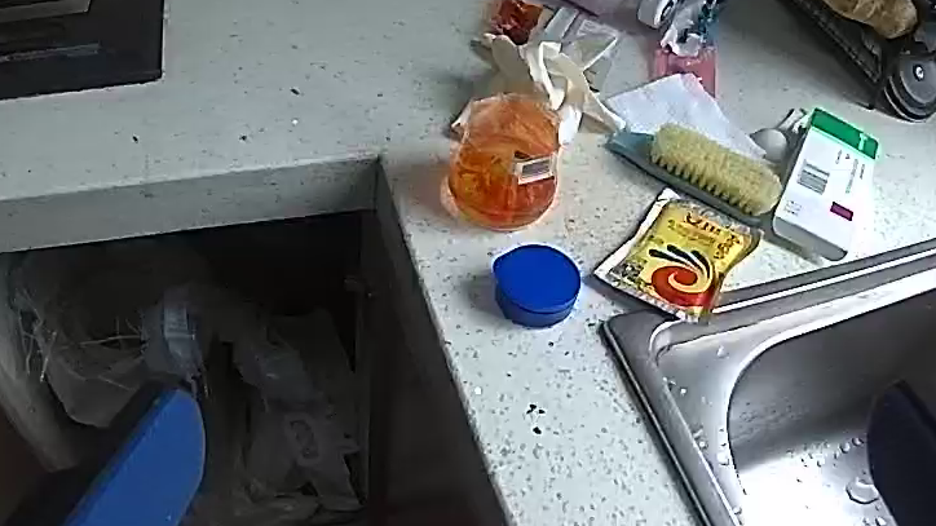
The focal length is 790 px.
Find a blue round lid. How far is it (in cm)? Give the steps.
Location: (537, 284)
Edge pixels: (494, 286), (581, 286)
Size in the image = 581 - 494 = 87 px
Real size ~ 4.6 cm
Depth = focal length * real size / size in the image = 790 * 4.6 / 87 = 41.8 cm
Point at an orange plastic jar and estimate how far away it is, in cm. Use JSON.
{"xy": [502, 162], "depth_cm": 42.3}
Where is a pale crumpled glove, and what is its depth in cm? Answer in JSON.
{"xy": [547, 71], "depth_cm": 52.6}
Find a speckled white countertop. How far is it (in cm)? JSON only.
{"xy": [327, 39], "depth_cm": 56.5}
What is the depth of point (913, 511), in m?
0.090
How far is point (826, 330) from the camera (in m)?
0.456
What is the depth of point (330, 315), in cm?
84.0
